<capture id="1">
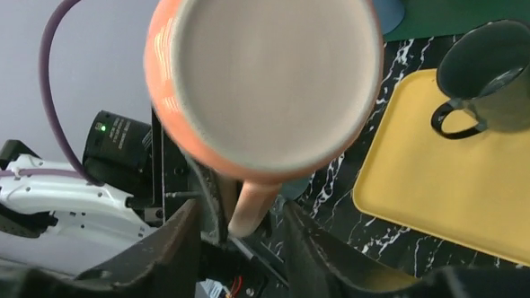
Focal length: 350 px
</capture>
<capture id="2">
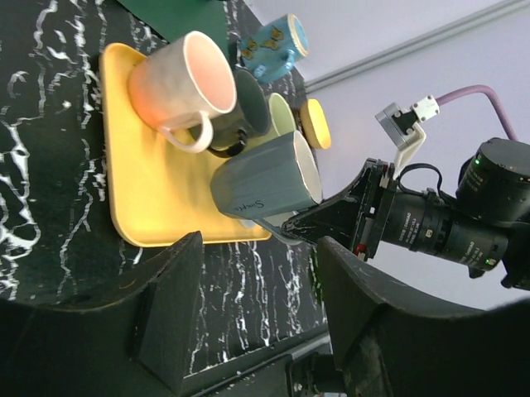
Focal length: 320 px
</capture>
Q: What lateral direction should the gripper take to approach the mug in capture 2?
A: left
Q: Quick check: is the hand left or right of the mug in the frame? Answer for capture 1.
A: left
